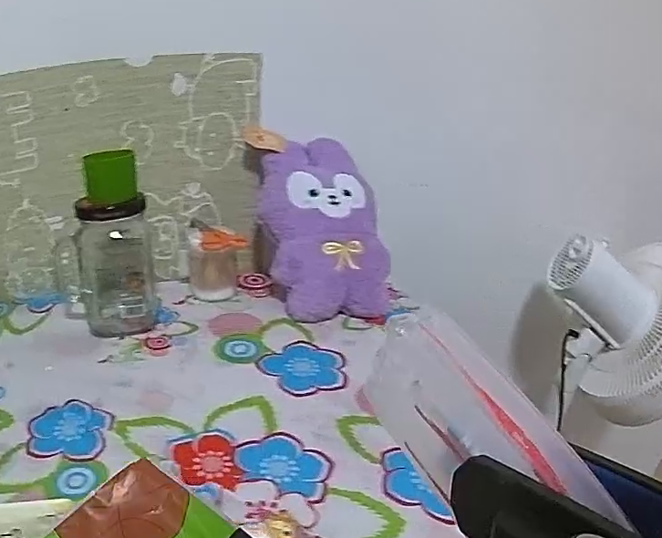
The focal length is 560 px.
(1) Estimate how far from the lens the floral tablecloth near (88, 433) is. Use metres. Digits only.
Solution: 0.398
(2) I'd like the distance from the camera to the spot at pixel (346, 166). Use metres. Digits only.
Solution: 0.675
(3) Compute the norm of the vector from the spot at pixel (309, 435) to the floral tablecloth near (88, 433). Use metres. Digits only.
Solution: 0.177
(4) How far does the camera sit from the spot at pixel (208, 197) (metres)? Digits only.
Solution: 0.680
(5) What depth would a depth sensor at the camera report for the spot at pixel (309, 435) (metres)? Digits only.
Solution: 0.425
